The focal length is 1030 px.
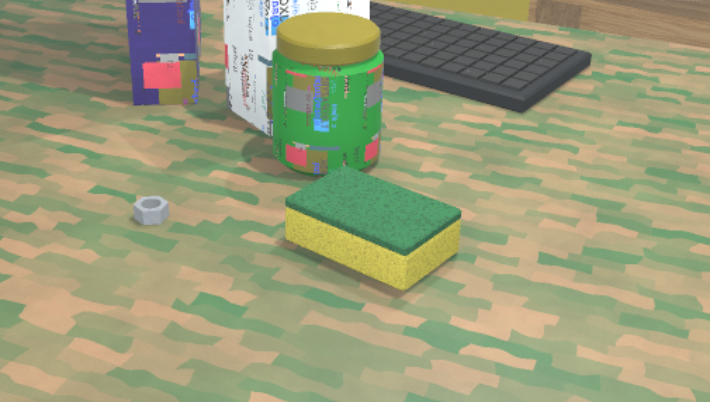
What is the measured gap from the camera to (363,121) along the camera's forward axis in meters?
0.699

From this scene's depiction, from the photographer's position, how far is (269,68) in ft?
2.441

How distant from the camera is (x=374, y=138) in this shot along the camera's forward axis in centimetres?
71.6

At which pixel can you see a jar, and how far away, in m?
(326, 93), 0.679 m

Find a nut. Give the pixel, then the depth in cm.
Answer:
(151, 210), 64.9 cm

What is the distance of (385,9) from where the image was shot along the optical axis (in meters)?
0.988

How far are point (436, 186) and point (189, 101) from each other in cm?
22.9

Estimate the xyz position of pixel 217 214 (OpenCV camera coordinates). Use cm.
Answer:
(-8.9, 0.9, 66.7)

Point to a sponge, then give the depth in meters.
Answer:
[373,227], 0.598 meters

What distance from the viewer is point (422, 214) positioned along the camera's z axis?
0.613 m

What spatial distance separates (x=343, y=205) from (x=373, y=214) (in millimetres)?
20

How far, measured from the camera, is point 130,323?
56.0 cm

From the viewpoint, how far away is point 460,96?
2.779 feet

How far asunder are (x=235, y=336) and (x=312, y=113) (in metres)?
0.190

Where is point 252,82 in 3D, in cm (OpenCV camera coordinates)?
(-7.7, -8.9, 77.0)

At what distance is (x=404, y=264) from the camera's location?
0.585 metres
